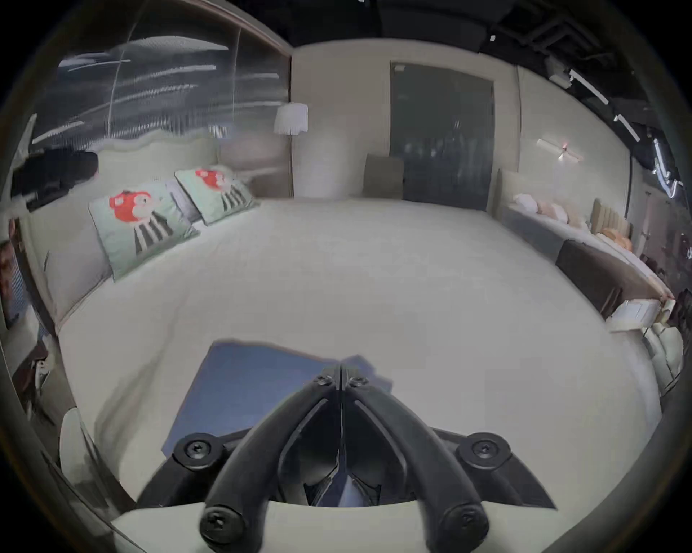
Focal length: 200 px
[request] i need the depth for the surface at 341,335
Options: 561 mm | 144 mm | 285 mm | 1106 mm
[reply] 285 mm
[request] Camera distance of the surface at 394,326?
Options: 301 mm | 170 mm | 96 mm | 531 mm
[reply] 301 mm
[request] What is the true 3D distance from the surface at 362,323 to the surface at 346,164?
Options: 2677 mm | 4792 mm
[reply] 2677 mm
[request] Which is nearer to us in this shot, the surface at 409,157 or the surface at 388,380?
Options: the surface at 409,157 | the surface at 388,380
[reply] the surface at 388,380
